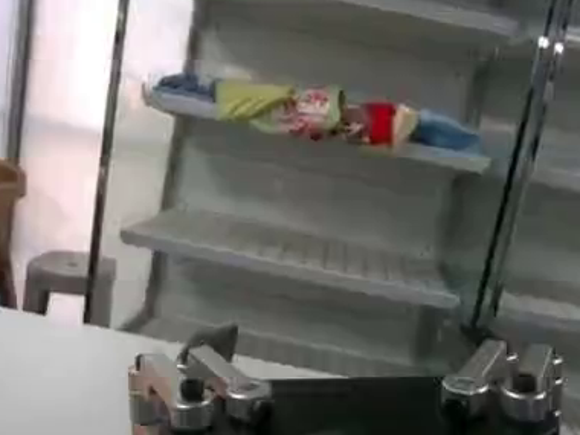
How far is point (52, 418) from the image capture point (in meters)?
0.456

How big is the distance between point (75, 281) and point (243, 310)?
53.7 cm

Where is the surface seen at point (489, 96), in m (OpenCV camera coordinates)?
(0.551, -0.333, 1.360)

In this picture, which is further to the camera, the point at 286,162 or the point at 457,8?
the point at 286,162

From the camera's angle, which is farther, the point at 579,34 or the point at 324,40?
the point at 324,40

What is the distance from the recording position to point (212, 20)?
1.612m

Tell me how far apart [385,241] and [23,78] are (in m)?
1.460

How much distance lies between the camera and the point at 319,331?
5.522 feet

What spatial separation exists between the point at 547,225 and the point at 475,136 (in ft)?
1.051

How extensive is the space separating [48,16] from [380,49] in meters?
1.223

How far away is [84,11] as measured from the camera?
1.887 meters

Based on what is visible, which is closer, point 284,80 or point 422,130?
point 422,130

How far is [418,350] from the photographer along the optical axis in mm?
1638

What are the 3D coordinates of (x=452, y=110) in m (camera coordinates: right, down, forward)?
(0.515, -0.337, 1.568)

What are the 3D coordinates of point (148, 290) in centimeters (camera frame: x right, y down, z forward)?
(-45.9, 24.1, 169.3)

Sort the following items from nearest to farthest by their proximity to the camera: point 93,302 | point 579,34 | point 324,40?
point 579,34, point 93,302, point 324,40

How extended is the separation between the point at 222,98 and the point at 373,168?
1.839ft

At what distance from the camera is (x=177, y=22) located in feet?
4.925

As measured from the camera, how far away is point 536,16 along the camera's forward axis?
1111mm

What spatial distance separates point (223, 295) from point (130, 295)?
309 millimetres

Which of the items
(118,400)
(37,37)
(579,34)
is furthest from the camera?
(37,37)

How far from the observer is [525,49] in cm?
114.6

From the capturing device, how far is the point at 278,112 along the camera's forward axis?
4.119ft
